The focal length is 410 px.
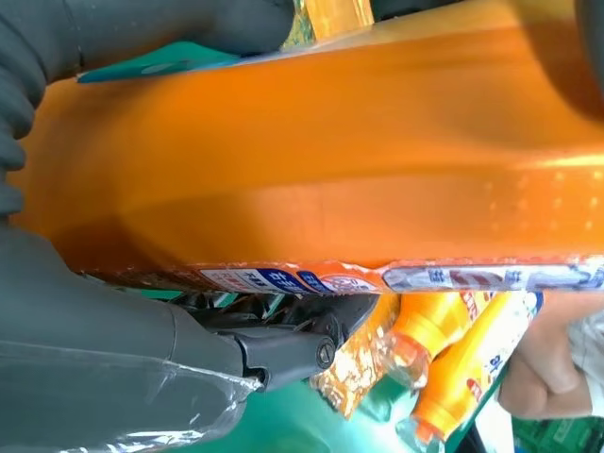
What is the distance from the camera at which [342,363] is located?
1.365 ft

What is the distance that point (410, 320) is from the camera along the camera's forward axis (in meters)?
0.439

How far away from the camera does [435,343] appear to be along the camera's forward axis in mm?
434

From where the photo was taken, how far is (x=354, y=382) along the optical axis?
1.429ft

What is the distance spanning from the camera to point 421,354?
424 millimetres

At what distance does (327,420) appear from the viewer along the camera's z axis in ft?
1.464

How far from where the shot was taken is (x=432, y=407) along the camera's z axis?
0.546 m
